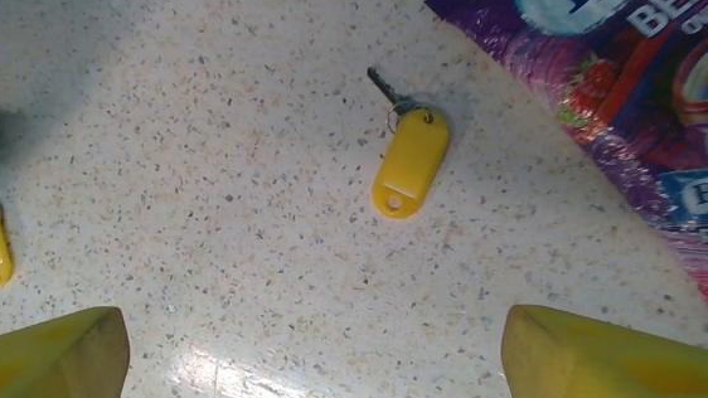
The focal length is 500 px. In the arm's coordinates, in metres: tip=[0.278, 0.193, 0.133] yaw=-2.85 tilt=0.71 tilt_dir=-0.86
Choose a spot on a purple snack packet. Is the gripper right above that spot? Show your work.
Purple snack packet: at (620, 30)
Spot straight below the gripper: (410, 279)
Gap right in the image ≈ 0.080 m
Gap up in the image ≈ 0.087 m
Image right, in the arm's axes = (cos(yaw), sin(yaw)) = (cos(-2.85), sin(-2.85)) = (-0.958, -0.287)
Image up, in the arm's axes = (-sin(yaw), cos(yaw)) = (0.287, -0.958)
Move = gap right * image right + gap up * image up = 0.080 * (-0.958, -0.287) + 0.087 * (0.287, -0.958) = (-0.052, -0.106) m
New position = tip + move = (0.278, 0.193) + (-0.052, -0.106) = (0.226, 0.087) m
Distance to move = sqrt((-0.052)^2 + (-0.106)^2) = 0.118 m
Lined up (within 0.02 m)? 0.118 >= 0.02, so no
